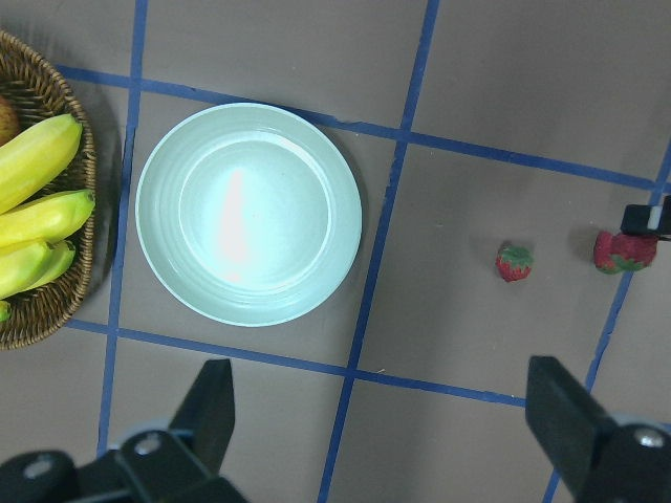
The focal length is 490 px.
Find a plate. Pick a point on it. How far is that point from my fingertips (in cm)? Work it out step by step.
Where the fingertips would meet: pixel (379, 368), depth ≈ 15.9 cm
Plate: pixel (247, 203), depth ≈ 44.2 cm
Forward = object depth − fingertip depth = 44.2 − 15.9 = 28.3 cm
Right of the fingertips ≈ -9.8 cm
Down from the fingertips ≈ -8.0 cm
Straight-line distance = √(forward² + right² + down²) = √(28.3² + (-9.8)² + (-8.0)²) = 31.0 cm
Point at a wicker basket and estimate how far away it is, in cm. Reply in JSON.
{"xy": [38, 91], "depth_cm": 41.3}
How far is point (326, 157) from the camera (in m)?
0.425
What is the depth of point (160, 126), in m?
0.433
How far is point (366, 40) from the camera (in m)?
0.416
